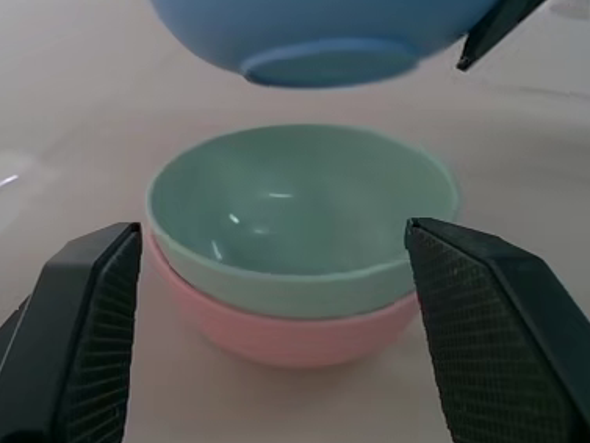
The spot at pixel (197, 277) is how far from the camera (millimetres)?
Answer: about 223 mm
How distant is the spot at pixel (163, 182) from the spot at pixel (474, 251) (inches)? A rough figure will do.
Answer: about 8 in
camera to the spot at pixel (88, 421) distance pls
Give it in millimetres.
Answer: about 66 mm
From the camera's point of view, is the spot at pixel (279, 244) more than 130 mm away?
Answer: yes
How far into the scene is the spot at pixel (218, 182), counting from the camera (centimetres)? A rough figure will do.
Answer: about 30 cm
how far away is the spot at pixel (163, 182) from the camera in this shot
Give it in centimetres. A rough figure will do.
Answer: about 26 cm
